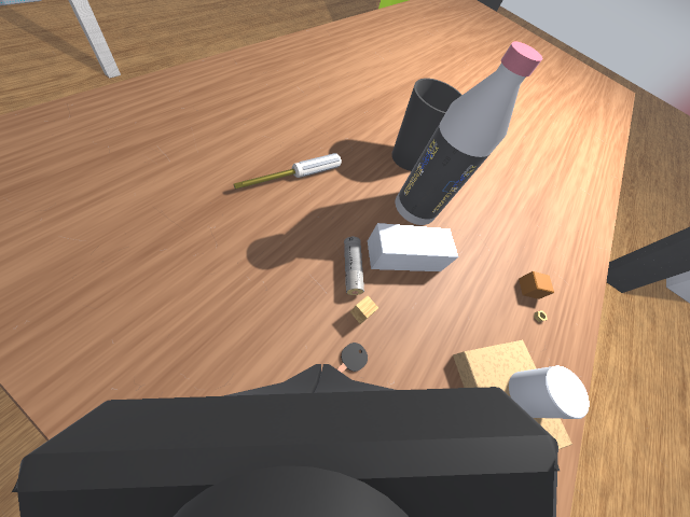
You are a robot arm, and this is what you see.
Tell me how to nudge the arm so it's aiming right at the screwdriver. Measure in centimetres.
To face the screwdriver head-on, the hand should translate 5.0 cm to the left and 15.8 cm up.
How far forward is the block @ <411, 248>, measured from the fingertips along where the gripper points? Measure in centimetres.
Depth-wise, along the approach, the block @ <411, 248> lies in front of the fingers by 19.8 cm.
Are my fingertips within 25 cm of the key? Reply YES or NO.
YES.
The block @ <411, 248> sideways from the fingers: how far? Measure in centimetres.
Measured sideways from the fingers, the position of the block @ <411, 248> is 9.2 cm to the right.
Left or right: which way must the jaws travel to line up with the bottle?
From the hand's current position, the bottle is to the right.
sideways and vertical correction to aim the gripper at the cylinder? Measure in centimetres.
Before approaching the cylinder, the arm must first move 19.6 cm to the right and 7.5 cm down.
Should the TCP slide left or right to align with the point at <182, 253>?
To bring the tool in line with the point at <182, 253>, nudge it left.
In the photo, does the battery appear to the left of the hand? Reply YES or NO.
NO.
